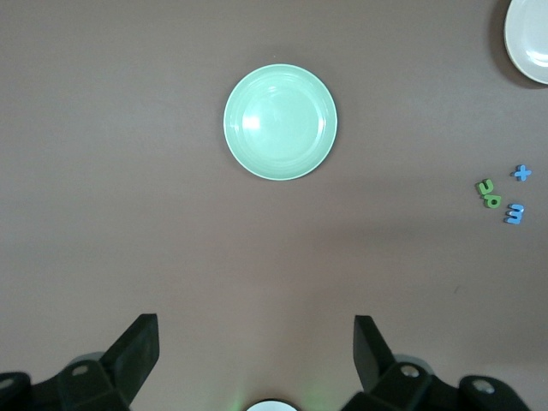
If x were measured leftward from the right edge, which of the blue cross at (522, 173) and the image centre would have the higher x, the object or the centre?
The centre.
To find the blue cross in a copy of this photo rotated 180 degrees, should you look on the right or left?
Left.
